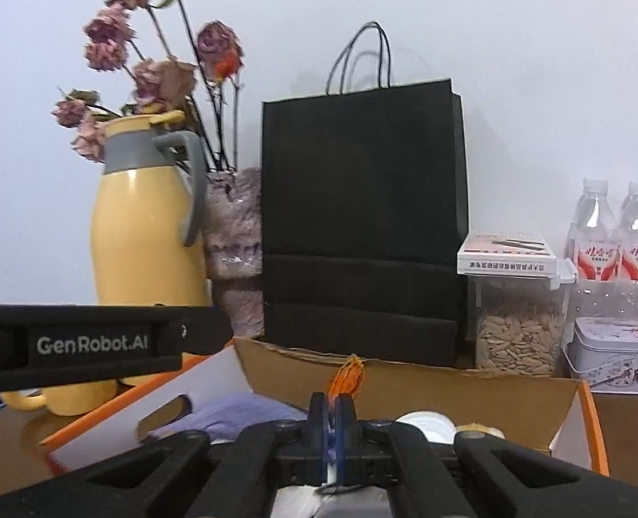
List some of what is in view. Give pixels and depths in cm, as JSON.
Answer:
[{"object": "open cardboard box", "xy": [409, 375], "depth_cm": 33.7}]

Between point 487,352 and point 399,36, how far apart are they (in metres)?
0.434

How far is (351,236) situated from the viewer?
19.77 inches

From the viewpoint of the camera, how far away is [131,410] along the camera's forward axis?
295 mm

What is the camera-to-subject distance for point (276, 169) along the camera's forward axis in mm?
534

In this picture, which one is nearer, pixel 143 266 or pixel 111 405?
pixel 111 405

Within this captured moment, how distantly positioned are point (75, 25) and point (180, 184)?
2.419 feet

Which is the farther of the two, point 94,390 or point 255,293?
point 255,293

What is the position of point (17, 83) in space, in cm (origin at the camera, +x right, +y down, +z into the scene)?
(-89.6, -54.7, 95.9)

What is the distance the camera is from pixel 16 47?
946mm

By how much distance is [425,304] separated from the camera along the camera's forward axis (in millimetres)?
470

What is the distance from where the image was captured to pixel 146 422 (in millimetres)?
304

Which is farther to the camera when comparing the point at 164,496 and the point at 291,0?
the point at 291,0

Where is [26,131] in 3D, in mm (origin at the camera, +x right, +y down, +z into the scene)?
(-821, -379, 959)

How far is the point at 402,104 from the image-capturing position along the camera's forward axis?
17.56 inches

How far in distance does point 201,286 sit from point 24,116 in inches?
37.34

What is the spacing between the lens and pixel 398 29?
531 millimetres

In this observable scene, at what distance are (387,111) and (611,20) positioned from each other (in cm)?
34.8
